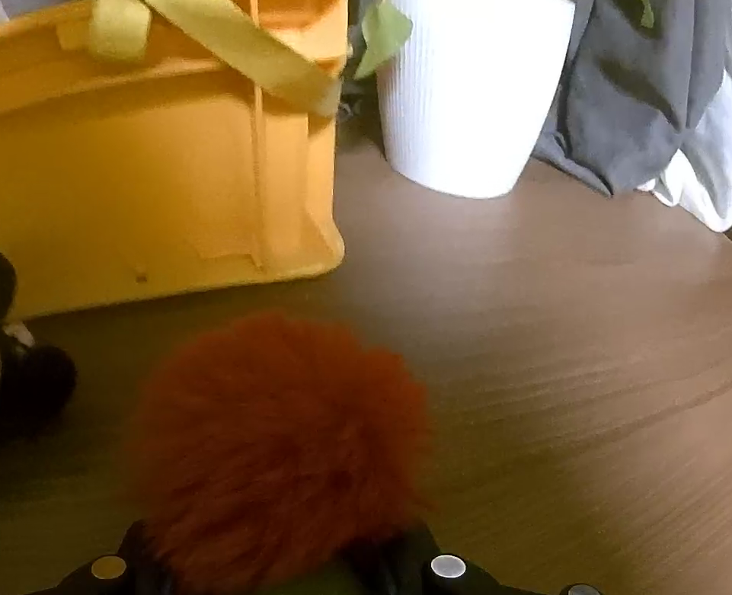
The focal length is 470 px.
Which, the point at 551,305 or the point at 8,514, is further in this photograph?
the point at 551,305

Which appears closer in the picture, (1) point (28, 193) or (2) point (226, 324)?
(1) point (28, 193)

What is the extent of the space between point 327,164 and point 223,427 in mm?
165

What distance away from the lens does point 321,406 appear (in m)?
0.083

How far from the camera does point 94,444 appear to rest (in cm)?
14.9

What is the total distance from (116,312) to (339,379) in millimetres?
158

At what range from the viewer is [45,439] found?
5.71 inches

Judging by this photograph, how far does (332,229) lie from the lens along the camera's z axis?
22.9 cm

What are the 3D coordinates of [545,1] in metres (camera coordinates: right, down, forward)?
(0.112, -0.172, 0.219)

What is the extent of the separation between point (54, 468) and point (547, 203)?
35.0cm

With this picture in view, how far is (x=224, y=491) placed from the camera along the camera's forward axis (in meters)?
0.072

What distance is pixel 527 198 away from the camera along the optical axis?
337 mm

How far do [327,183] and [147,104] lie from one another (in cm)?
9.7

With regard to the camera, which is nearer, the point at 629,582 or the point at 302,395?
the point at 302,395

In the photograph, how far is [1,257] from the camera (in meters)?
0.154

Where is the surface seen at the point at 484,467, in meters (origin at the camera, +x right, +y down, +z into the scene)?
(0.047, 0.062, 0.166)

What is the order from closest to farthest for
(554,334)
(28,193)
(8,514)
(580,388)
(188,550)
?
(188,550) < (8,514) < (28,193) < (580,388) < (554,334)

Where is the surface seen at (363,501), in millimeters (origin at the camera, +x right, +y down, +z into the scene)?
(0, 35, 76)

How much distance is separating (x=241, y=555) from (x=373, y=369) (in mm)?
44

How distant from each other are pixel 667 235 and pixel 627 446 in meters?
0.247

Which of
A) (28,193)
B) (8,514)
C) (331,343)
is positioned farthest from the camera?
(28,193)

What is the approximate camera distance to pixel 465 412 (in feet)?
0.605

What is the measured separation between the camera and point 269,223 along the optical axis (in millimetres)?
205
